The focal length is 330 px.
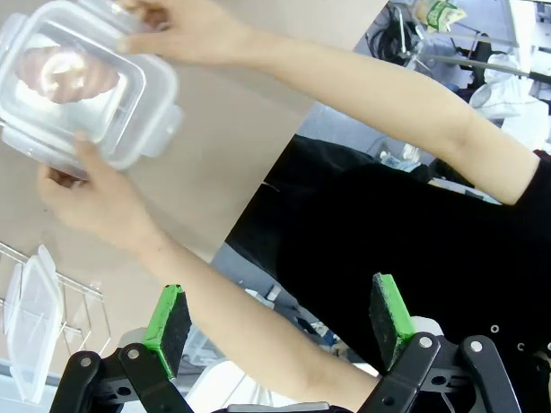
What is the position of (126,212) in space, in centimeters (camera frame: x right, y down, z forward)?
(-14.6, 0.6, 29.9)

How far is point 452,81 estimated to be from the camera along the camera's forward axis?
262.3 centimetres

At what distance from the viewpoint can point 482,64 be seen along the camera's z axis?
1.481 m

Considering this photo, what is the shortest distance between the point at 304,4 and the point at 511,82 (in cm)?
265.9

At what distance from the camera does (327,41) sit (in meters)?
0.556

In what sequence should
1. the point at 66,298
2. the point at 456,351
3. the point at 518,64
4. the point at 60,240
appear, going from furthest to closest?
the point at 518,64 > the point at 66,298 > the point at 60,240 > the point at 456,351

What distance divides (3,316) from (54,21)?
17.11 inches

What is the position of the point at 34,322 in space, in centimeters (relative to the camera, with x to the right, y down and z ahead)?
(-30.5, 14.5, 31.3)

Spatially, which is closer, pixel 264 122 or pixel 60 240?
pixel 60 240

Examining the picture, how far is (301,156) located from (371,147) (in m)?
1.621

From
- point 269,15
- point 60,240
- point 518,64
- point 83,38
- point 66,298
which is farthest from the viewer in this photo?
point 518,64

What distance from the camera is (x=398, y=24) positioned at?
6.132ft

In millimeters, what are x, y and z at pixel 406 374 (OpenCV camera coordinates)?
(36, 46, 77)

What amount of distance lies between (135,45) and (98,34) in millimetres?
55

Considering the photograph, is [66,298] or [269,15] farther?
[269,15]

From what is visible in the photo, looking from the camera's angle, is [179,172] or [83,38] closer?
[83,38]

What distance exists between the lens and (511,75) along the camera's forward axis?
6.864ft

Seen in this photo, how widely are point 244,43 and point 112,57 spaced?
6.38 inches

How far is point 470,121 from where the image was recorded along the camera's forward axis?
32.5cm

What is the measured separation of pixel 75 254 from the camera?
42.2cm

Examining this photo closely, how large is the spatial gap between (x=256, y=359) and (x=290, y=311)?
2031mm

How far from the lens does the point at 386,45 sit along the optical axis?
76.76 inches

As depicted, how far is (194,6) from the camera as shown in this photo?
28.6cm
